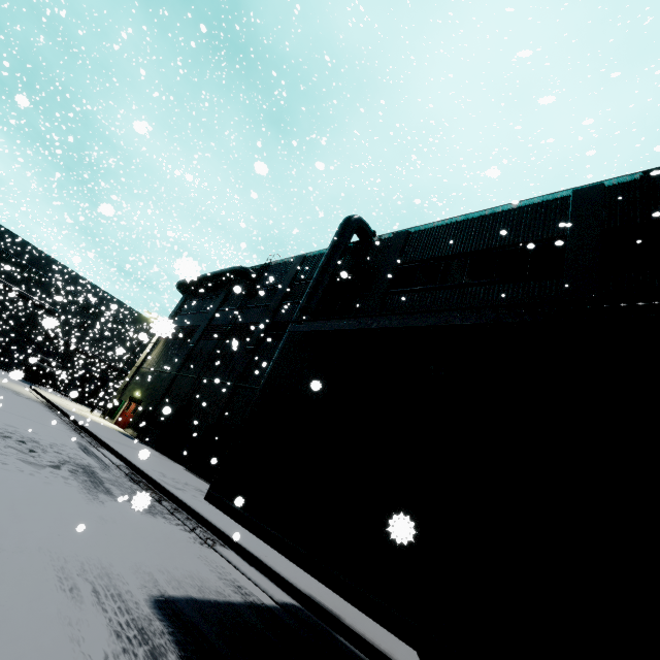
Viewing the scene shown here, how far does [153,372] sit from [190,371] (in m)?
6.05

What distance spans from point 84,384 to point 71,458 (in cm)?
3639

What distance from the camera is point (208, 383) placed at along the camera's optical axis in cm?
2106

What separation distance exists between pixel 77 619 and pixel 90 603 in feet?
1.14

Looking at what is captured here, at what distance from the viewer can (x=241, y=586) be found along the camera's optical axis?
18.2ft

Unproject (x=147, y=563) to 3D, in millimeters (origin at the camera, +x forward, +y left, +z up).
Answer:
(4855, 2678, -3437)

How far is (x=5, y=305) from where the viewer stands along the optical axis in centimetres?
4203

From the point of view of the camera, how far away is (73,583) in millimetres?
3568

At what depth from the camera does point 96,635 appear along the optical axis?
296cm

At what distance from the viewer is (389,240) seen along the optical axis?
18.4m

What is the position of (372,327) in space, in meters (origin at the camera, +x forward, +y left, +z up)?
(4.23, -0.55, 0.03)

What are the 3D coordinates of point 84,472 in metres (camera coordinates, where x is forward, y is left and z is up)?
(8.51, 6.34, -3.68)

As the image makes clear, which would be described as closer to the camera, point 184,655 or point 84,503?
point 184,655

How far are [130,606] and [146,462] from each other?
11023 mm

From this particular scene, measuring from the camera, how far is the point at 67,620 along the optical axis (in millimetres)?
2992

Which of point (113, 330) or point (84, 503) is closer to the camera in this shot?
point (84, 503)

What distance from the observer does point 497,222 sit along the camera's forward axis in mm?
14461

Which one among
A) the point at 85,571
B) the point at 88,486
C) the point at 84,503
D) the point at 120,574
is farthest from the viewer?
the point at 88,486

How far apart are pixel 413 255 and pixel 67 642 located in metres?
16.4

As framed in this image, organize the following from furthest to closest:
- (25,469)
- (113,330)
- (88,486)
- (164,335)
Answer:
(113,330) → (88,486) → (25,469) → (164,335)

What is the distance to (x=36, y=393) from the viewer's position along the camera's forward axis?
26453mm

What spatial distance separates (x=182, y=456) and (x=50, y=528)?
14.9 metres
